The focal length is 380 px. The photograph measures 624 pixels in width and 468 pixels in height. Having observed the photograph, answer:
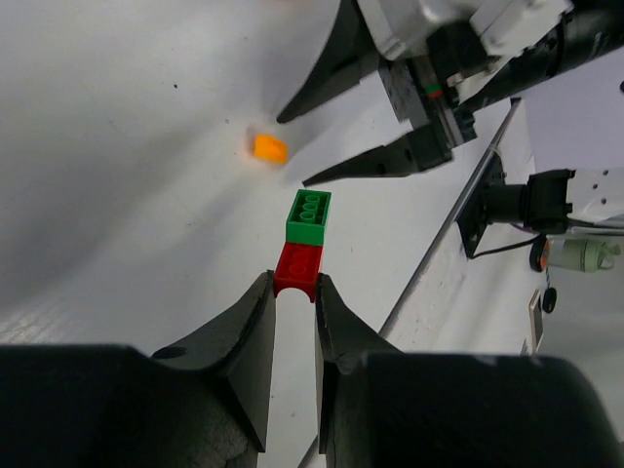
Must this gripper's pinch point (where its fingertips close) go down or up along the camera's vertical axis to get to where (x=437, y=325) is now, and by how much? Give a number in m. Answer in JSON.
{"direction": "down", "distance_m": 0.107}

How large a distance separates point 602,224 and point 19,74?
38.99 inches

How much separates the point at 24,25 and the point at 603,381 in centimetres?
164.1

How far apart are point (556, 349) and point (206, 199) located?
1.42 metres

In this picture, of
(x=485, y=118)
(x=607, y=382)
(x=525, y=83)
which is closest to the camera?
(x=525, y=83)

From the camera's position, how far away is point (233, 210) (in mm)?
276

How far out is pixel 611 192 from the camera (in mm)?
457

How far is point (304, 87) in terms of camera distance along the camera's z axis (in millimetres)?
247

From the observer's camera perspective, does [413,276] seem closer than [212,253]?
No

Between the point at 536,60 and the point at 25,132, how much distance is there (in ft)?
0.86

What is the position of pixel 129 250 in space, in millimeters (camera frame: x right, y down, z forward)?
(-107, 8, 224)

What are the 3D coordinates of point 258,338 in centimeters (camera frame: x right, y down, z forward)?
(-1.2, 2.3, 8.5)

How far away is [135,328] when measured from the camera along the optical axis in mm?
229

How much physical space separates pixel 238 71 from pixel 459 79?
16.0cm

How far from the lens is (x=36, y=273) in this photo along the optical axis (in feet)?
0.63

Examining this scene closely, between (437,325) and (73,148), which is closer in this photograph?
(73,148)

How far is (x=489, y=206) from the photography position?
0.60m

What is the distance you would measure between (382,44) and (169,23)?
0.14 metres

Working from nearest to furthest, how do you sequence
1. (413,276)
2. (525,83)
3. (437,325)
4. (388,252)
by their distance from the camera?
(525,83) < (388,252) < (413,276) < (437,325)

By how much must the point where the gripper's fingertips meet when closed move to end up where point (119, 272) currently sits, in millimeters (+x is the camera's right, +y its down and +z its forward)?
(-105, 3, 71)

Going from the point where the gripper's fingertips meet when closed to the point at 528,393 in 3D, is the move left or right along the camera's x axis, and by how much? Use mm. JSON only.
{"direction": "right", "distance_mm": 25}

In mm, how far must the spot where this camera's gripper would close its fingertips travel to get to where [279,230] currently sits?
164

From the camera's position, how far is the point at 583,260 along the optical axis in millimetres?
933

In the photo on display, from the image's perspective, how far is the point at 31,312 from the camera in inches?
7.51

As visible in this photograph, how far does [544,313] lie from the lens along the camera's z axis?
1.02 metres

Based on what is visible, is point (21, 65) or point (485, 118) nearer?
point (21, 65)

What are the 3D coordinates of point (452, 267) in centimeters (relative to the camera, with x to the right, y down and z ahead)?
(20.8, 4.6, 55.8)
